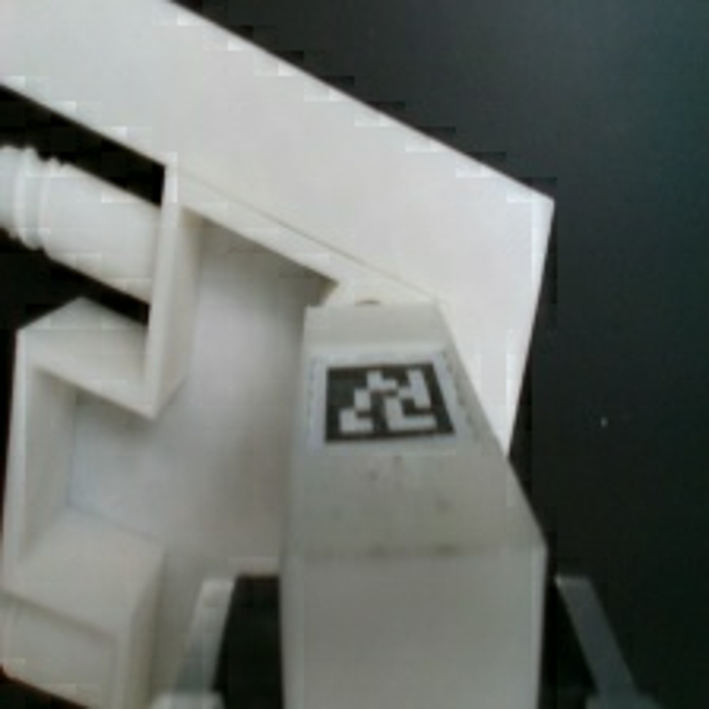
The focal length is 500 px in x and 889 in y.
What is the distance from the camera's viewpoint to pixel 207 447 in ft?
0.510

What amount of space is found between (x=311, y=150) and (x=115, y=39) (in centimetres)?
4.7

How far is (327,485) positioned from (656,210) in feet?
0.435

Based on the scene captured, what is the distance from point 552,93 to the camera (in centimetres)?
14.9

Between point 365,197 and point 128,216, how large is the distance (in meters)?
0.063

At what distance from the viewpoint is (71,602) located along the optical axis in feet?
0.438

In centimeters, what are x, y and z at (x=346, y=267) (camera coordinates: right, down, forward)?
(-0.3, -1.1, 12.3)

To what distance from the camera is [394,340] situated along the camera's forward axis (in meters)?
0.098

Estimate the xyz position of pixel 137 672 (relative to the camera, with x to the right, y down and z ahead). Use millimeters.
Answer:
(-65, 53, 147)

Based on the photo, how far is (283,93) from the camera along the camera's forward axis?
0.118 m

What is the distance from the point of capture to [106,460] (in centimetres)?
15.5

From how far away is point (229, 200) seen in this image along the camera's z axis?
0.121 m

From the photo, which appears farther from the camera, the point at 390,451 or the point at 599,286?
the point at 599,286

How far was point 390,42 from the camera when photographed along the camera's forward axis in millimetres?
146

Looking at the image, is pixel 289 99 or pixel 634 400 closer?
pixel 289 99

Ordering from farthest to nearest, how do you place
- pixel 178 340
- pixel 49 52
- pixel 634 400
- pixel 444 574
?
pixel 634 400, pixel 178 340, pixel 49 52, pixel 444 574

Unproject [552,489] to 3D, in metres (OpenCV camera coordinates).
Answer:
(0.062, 0.026, 0.162)

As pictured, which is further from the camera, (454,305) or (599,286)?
(599,286)

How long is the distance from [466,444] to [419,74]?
0.297 ft

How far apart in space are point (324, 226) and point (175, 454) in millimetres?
69

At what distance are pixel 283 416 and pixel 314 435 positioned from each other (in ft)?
0.265

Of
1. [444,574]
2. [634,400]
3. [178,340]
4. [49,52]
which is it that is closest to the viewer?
[444,574]

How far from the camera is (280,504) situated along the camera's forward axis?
6.21 inches
